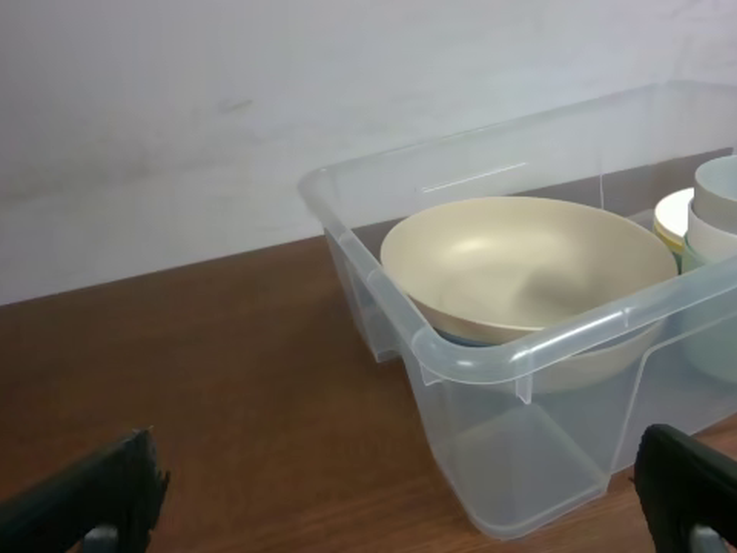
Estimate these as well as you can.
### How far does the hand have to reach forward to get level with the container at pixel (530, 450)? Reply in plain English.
Depth-wise, along the approach, the container at pixel (530, 450) lies in front of the fingers by 9.1 cm.

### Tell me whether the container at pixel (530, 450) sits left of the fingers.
nope

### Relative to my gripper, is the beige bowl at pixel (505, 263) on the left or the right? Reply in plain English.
To reach the beige bowl at pixel (505, 263), the hand has to go right.

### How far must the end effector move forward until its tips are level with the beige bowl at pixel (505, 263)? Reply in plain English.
Measured along the approach axis, the fingertips are short of the beige bowl at pixel (505, 263) by 31.8 cm.

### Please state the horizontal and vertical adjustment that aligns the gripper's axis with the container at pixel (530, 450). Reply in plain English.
To line the gripper up with the container at pixel (530, 450) in its own frame, it should move 5.6 cm to the right and 9.1 cm down.

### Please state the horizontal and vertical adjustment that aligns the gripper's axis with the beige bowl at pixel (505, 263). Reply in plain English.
In the gripper's own frame, pointing the fingers straight at the beige bowl at pixel (505, 263) calls for a shift of 8.6 cm to the right and 10.5 cm down.

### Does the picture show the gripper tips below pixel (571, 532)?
Nope.

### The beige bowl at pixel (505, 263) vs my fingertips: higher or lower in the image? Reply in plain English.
In the image, the beige bowl at pixel (505, 263) appears higher than the fingertips.

